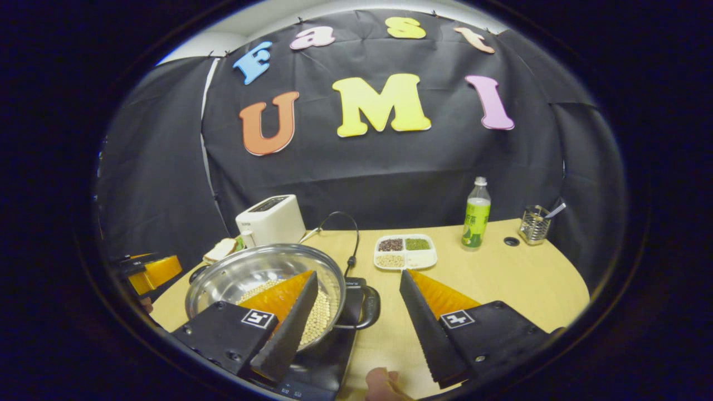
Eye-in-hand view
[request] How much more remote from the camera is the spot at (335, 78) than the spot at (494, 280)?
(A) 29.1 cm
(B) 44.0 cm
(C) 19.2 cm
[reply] A
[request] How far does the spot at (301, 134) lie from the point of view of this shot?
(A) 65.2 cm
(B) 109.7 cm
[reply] A
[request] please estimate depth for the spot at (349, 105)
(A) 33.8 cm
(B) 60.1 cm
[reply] B
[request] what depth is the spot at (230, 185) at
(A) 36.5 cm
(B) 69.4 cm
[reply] B
